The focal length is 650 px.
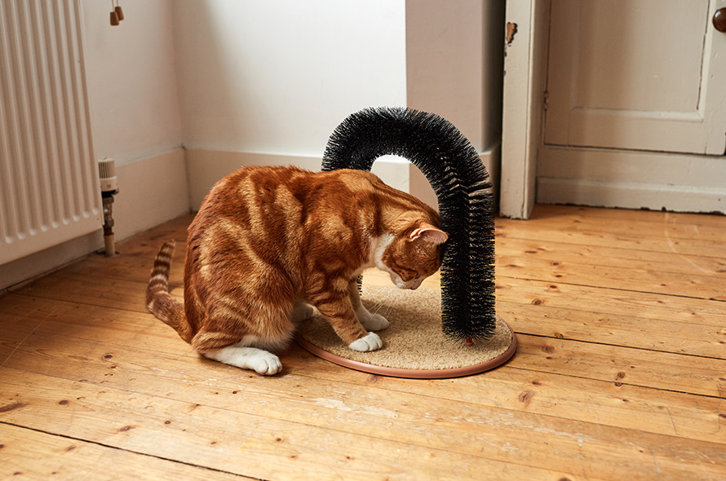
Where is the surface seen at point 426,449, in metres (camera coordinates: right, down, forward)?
(0.11, 0.35, 1.09)

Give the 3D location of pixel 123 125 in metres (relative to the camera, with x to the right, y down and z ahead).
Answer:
(-0.82, -0.39, 2.22)

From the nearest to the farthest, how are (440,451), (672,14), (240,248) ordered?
1. (440,451)
2. (240,248)
3. (672,14)

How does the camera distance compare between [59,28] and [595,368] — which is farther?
[59,28]

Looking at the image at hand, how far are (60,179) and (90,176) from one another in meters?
0.11

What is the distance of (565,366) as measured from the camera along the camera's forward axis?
1352 millimetres

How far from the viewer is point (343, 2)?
7.47ft

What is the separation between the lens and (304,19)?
2334mm

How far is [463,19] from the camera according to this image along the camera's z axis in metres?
2.12

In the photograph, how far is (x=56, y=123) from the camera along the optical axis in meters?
1.79

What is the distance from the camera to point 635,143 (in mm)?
2355

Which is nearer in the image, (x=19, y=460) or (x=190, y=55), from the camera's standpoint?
(x=19, y=460)

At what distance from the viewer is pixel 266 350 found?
1412 millimetres

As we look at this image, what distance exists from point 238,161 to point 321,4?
0.66 metres

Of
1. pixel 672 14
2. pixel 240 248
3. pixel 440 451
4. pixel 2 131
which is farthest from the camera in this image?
pixel 672 14

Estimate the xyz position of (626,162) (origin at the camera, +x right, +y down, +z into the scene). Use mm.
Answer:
(964, -285, 2381)

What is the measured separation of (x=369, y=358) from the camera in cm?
136

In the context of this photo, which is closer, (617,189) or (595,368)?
(595,368)

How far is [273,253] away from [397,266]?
26cm

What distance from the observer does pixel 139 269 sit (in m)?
1.97

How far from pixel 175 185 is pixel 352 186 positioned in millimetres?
1358

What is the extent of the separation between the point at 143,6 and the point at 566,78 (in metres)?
1.53

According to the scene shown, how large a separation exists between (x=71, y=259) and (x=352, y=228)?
114 cm
